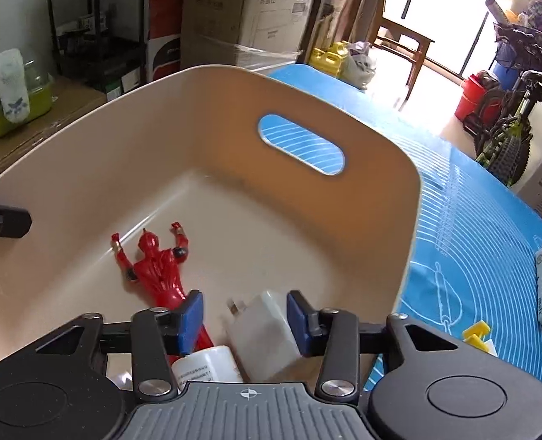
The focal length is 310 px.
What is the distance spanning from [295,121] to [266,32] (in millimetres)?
777

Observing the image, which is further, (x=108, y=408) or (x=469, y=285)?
(x=469, y=285)

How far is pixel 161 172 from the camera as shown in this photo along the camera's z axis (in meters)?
0.266

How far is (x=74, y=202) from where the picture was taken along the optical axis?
18.8 centimetres

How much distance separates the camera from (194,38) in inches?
33.22

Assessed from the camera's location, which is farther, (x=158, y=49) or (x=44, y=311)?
(x=158, y=49)

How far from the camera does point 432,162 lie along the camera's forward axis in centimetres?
43.3

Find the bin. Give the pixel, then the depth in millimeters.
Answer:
[407, 201], 191 millimeters

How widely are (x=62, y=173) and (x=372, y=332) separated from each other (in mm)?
195

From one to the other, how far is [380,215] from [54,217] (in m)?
0.240

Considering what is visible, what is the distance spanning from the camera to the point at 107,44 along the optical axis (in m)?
0.803

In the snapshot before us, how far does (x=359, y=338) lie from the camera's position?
80mm

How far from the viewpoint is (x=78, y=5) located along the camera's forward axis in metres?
0.741

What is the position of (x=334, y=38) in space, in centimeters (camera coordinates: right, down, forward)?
(36.2, -99.1, 146.4)

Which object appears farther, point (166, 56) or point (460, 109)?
point (460, 109)

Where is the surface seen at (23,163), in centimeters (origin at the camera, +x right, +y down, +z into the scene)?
(-14.1, -3.4, 13.5)

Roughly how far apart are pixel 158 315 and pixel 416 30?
2.022 meters

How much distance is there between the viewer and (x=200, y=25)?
799 millimetres
